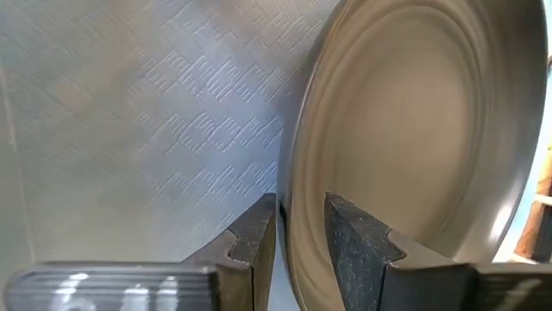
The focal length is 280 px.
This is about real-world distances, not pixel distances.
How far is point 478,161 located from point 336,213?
18.8 centimetres

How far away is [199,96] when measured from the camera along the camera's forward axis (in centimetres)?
11.7

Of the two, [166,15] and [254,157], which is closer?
[166,15]

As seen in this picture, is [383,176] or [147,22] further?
[383,176]

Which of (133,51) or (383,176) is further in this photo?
(383,176)

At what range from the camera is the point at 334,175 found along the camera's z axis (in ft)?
0.48

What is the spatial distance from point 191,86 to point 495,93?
21.5cm

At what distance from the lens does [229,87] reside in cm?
12.3

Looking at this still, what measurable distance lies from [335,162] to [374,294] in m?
0.09

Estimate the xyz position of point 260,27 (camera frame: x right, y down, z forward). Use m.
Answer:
(-0.008, -0.059, 0.126)

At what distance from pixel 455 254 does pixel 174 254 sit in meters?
0.20

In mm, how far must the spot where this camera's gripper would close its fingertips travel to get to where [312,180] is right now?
27

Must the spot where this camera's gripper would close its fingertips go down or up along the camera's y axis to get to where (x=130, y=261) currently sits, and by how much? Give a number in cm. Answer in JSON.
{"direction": "down", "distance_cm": 2.3}

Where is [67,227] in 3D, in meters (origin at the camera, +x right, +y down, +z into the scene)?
(-0.074, 0.025, 0.098)

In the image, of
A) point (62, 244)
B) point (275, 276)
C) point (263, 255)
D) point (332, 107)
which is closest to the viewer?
point (263, 255)

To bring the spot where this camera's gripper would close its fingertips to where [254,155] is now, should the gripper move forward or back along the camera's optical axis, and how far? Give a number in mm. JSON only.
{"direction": "forward", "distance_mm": 28}

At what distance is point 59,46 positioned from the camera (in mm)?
88

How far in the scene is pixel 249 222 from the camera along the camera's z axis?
7.7 cm

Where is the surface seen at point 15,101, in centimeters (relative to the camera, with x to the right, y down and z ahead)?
(-7.9, -1.7, 8.3)

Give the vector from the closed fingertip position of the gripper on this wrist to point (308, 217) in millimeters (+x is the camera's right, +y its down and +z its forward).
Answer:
(4, 9, 25)

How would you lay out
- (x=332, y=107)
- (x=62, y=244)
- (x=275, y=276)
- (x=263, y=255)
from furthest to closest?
(x=275, y=276)
(x=332, y=107)
(x=62, y=244)
(x=263, y=255)

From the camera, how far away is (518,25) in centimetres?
18.1

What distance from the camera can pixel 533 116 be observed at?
0.20 metres

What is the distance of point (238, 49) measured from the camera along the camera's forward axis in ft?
0.40

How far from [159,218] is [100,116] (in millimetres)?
46

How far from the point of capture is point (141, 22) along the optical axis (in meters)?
0.10

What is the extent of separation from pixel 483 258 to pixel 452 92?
0.13m
